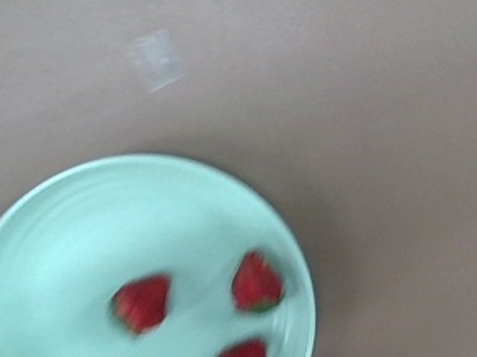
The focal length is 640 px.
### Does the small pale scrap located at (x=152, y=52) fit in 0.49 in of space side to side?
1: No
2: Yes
1

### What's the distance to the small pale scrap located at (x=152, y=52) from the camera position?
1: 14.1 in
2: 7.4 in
1

